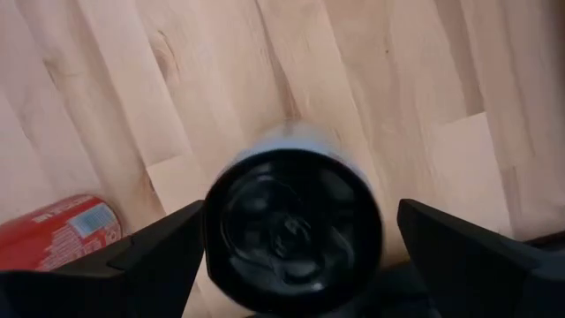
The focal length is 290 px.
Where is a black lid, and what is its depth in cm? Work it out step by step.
Location: (293, 221)
Opposite edges: (205, 231), (380, 231)
Size in pixels = 380 - 205 = 175 px
Physical size: about 5.3 cm
Distance from the camera = focal length * physical size / size in pixels = 290 * 5.3 / 175 = 8.8 cm
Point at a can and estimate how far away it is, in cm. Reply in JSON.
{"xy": [71, 228], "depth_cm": 20.5}
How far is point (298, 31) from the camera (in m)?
0.217
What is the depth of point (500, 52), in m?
0.210
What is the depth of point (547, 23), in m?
0.205
